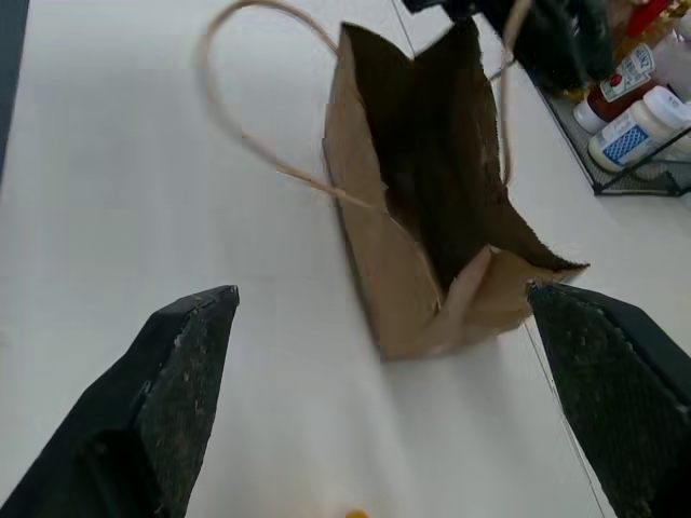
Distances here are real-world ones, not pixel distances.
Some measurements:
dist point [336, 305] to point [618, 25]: 49.9 centimetres
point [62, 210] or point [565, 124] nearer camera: point [62, 210]
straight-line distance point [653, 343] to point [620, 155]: 57.1 centimetres
